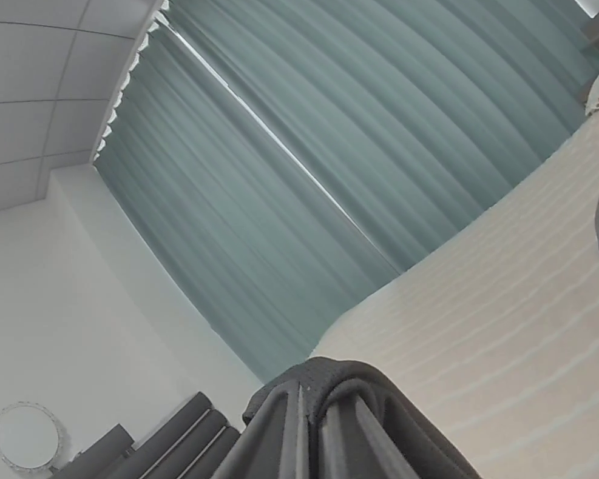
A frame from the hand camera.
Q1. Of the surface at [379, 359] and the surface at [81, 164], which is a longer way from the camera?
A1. The surface at [81, 164].

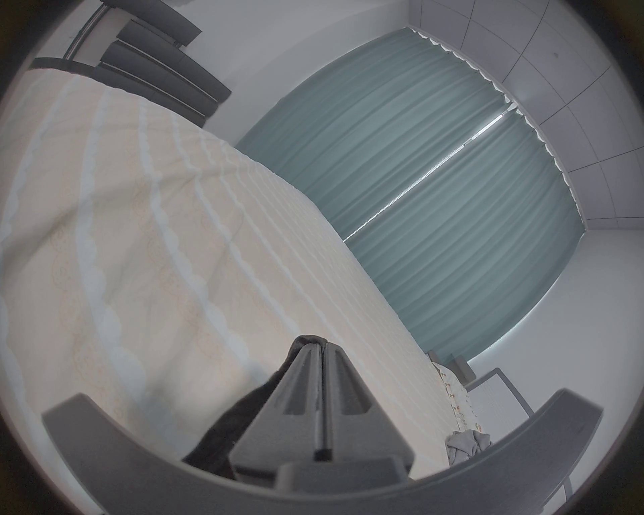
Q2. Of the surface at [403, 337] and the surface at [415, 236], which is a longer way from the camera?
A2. The surface at [415, 236].

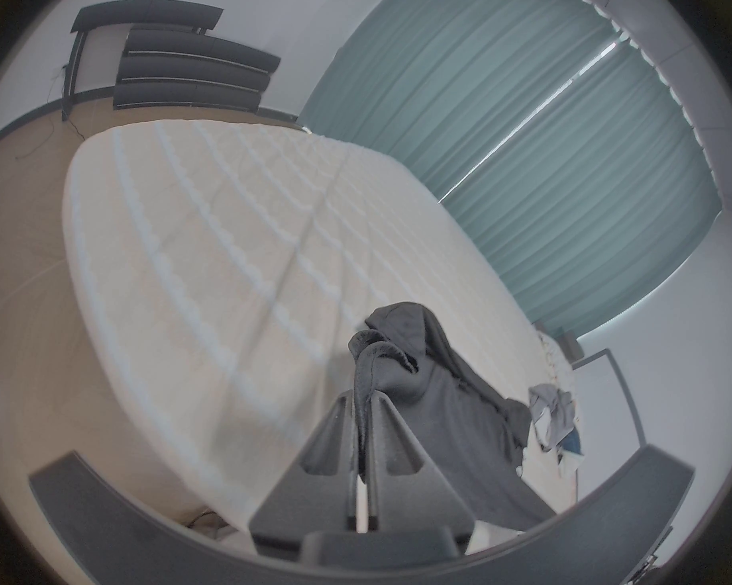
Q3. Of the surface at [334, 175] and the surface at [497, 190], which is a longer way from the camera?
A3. The surface at [497, 190].

